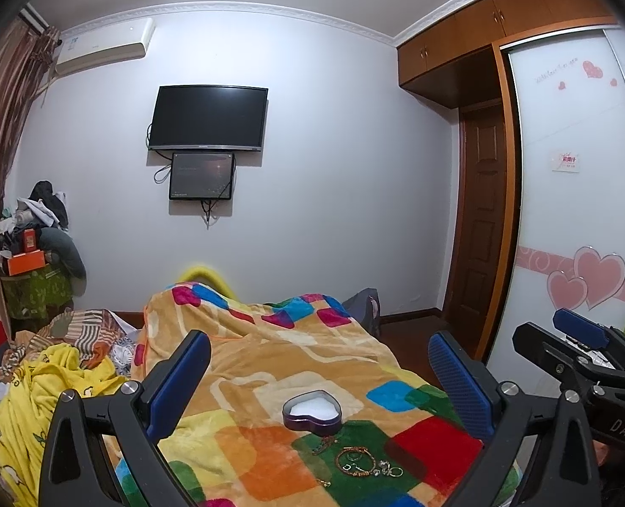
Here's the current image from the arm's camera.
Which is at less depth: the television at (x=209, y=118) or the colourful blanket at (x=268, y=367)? The colourful blanket is the nearer one.
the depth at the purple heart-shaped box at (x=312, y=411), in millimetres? It's 394 mm away.
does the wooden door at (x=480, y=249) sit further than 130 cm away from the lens Yes.
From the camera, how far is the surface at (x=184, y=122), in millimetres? Maybe 1299 mm.
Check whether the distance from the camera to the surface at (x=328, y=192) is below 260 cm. Yes.
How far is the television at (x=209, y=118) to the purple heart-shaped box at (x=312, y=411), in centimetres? Roughly 158.9 cm in a straight line.
